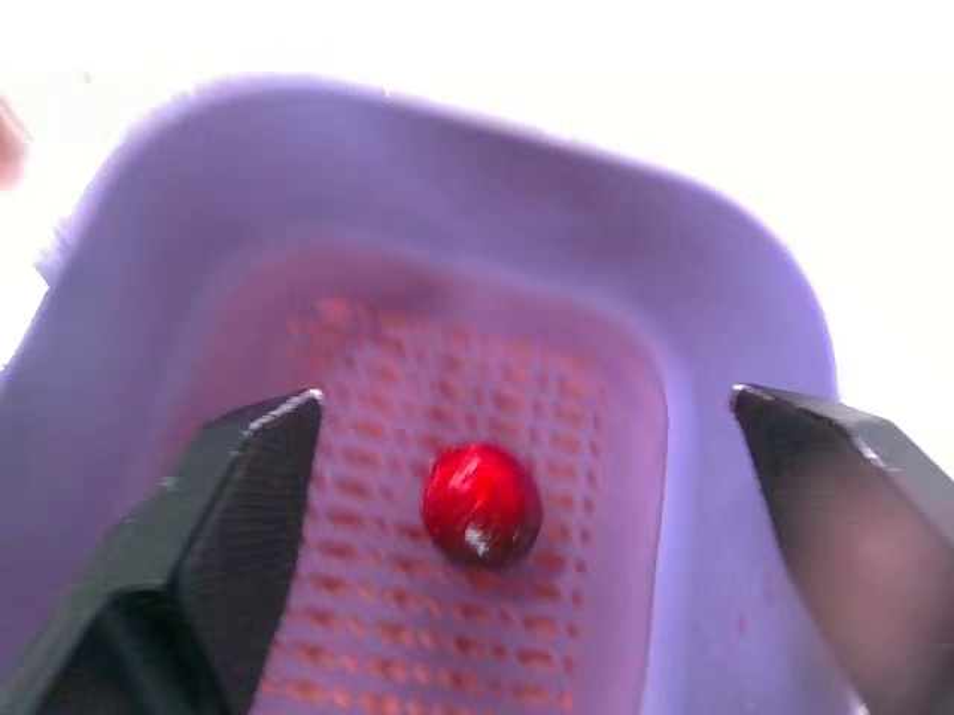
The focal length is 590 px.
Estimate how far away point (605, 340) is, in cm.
17.2
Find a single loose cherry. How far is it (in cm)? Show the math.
Location: (480, 504)
Edge pixels: (422, 490), (542, 520)
Apparent size = √((542 − 422)² + (520 − 490)²) = 124 px
Physical size ≈ 3.2 cm
Distance = focal length × physical size / apparent size = 590 × 3.2 / 124 = 15.2 cm
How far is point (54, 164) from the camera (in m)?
0.169
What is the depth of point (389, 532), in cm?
14.5
